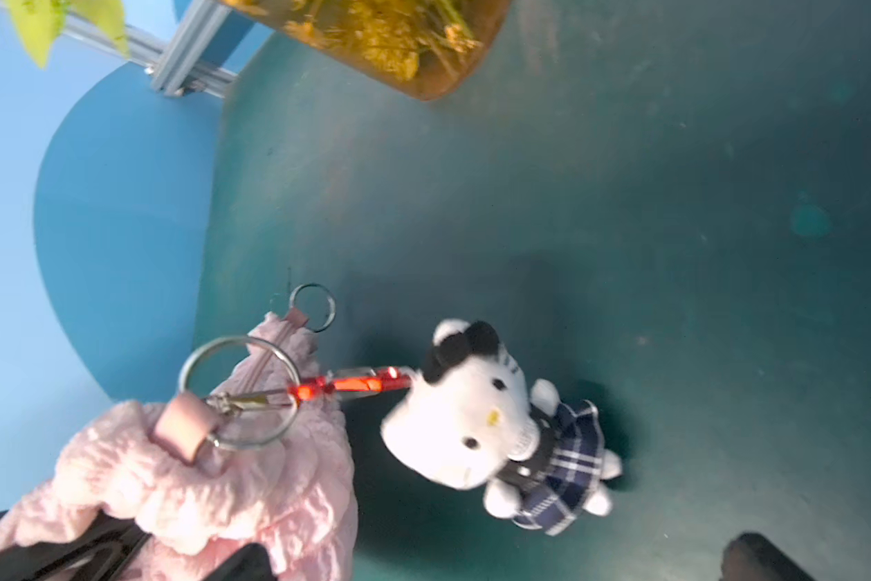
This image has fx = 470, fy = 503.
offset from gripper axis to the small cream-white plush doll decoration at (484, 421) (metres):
0.01 to the left and 0.04 down
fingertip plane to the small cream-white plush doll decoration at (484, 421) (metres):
0.09
